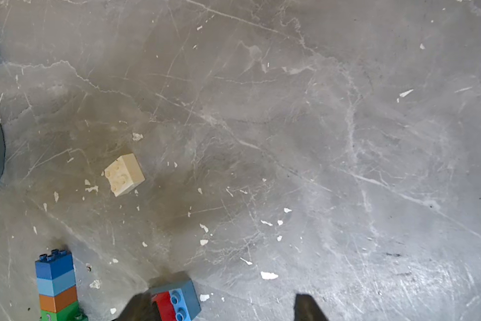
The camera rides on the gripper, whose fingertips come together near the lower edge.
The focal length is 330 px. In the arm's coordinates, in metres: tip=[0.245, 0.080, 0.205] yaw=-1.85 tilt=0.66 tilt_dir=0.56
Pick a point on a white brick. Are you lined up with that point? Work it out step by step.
White brick: pixel (124, 175)
Spot straight below the gripper: (343, 180)
Offset right in the picture ≈ -0.218 m
Offset up in the picture ≈ -0.015 m
Picture right, in the arm's axes = (cos(yaw), sin(yaw)) = (cos(-1.85), sin(-1.85)) = (-0.276, -0.961)
Picture up, in the arm's axes = (-sin(yaw), cos(yaw)) = (0.961, -0.276)
Move = offset right × picture right + offset up × picture up = -0.218 × (-0.276, -0.961) + (-0.015) × (0.961, -0.276) = (0.046, 0.214) m
Goal = tip + move = (0.245, 0.080) + (0.046, 0.214) = (0.291, 0.294) m
Distance to move = √(0.046² + 0.214²) = 0.219 m
Lined up (within 0.02 m)? 0.219 ≥ 0.02, so no
